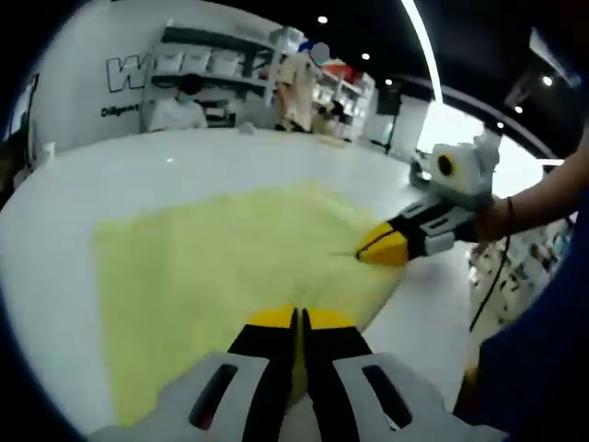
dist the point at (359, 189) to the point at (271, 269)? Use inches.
13.0 in
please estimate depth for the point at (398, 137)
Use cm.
419.5 cm
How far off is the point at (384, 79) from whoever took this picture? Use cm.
395.5 cm
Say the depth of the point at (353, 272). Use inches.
6.7 in
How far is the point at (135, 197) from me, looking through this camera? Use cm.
20.4 cm
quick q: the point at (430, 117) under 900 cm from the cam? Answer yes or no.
yes
